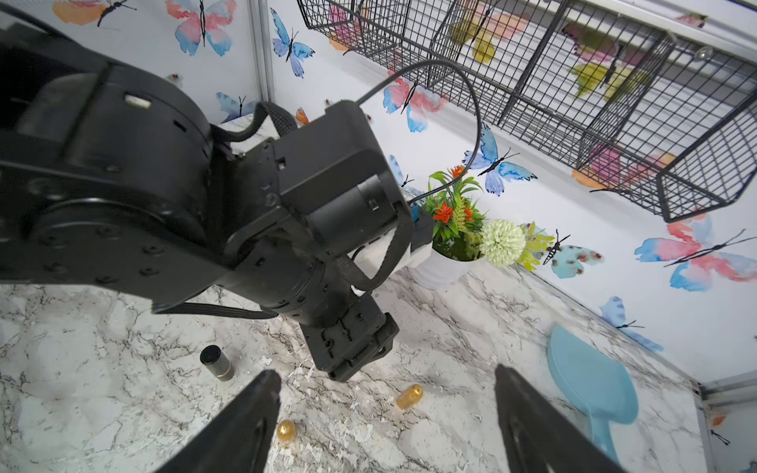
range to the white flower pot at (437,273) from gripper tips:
0.34 m
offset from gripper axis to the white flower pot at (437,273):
0.09 m to the right; 0.15 m down
